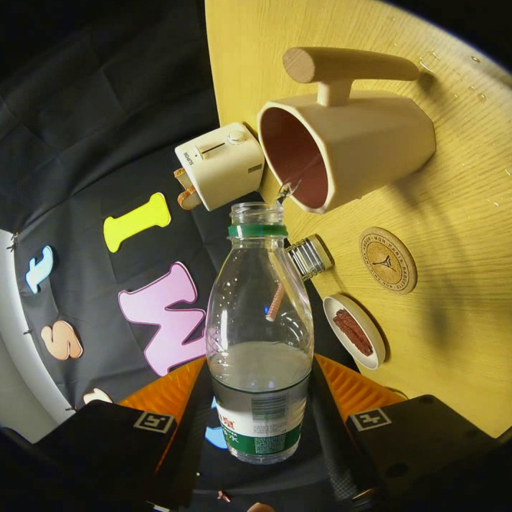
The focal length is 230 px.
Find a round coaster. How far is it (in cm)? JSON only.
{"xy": [384, 251], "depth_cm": 25.8}
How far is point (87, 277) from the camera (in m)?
0.760
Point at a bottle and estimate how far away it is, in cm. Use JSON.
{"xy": [259, 312], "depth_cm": 10.5}
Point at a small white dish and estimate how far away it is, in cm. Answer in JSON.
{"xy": [333, 299], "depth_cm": 45.3}
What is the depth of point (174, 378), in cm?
10.7
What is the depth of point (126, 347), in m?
0.688
